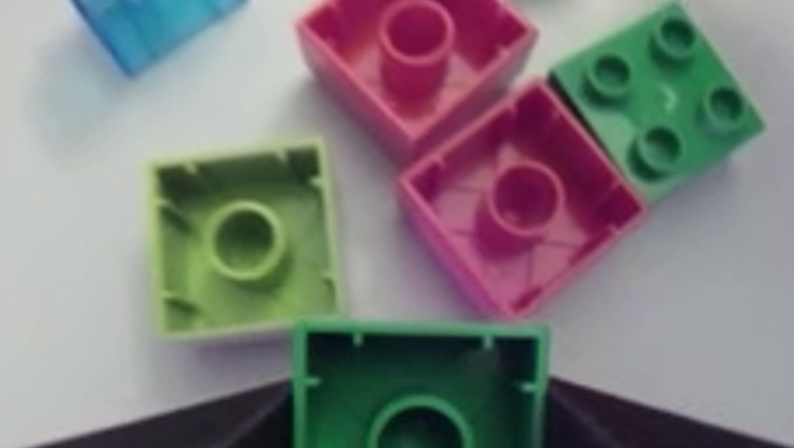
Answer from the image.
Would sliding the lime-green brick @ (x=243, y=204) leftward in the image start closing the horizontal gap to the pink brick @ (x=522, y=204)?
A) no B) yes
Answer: A
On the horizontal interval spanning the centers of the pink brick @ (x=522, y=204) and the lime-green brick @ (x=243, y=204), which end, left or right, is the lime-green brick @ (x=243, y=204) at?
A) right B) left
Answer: B
